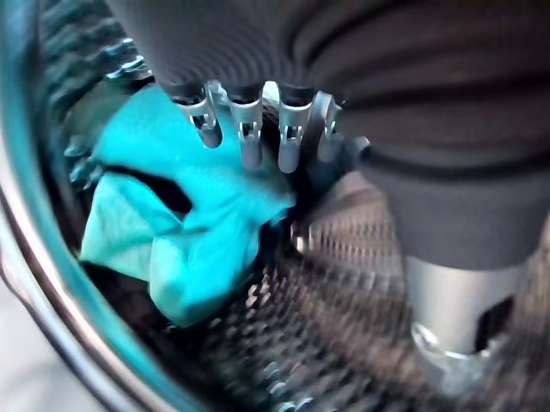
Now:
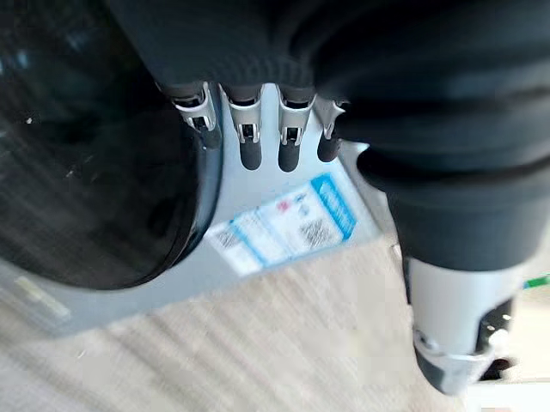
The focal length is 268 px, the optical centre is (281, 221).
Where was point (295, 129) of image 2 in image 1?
on the gripper
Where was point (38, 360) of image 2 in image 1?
out of view
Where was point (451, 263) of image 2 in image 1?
on the gripper
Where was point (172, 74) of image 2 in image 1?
on the gripper
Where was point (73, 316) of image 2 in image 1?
out of view
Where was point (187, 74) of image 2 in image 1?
on the gripper
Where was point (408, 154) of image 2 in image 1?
on the gripper
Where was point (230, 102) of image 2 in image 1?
on the gripper
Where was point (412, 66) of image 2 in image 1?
on the gripper
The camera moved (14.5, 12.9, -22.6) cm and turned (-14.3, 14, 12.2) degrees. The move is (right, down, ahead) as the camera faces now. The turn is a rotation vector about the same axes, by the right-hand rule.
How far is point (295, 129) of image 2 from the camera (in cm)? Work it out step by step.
Same point in image 1: it moves with the camera, so can't triangulate
Depth by eye ≈ 15.8 cm
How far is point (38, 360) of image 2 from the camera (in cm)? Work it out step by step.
Same point in image 1: out of view, so can't triangulate
Depth by eye ≈ 50.5 cm
